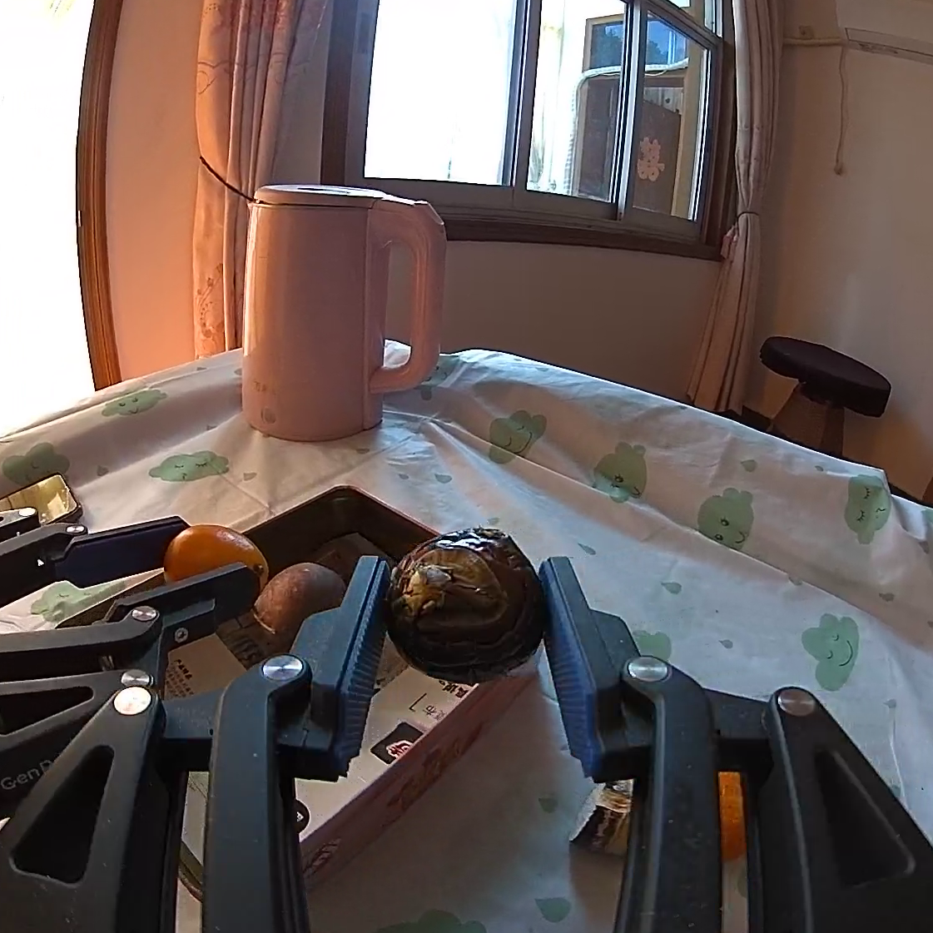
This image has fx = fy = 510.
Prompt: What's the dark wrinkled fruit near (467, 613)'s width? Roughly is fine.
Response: 35 mm.

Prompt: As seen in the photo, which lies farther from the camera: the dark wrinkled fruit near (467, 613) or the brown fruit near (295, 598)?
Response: The brown fruit.

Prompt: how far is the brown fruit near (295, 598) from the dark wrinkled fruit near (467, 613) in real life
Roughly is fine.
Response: 146 mm.

